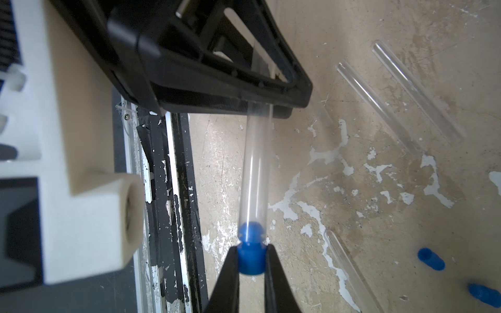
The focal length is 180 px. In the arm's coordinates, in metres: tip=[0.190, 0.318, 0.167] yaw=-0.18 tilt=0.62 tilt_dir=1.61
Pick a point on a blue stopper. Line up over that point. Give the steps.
Blue stopper: at (427, 256)
Going straight down, the gripper lands at: (250, 255)
Offset right in the picture ≈ 0.185 m
Offset up in the picture ≈ -0.040 m
Picture right, in the arm's axes = (cos(yaw), sin(yaw)) = (cos(-0.18), sin(-0.18)) = (0.984, -0.179)
Picture up, in the arm's axes = (-sin(yaw), cos(yaw)) = (0.179, 0.984)
Move = offset right · picture right + offset up · picture up = 0.185 · (0.984, -0.179) + (-0.040) · (0.179, 0.984) = (0.175, -0.072) m
New position = tip + move = (0.190, 0.318) + (0.175, -0.072) = (0.365, 0.246) m
Length of the move = √(0.175² + (-0.072)²) = 0.189 m
Lined up before moving (within 0.02 m)? 0.189 ≥ 0.02, so no
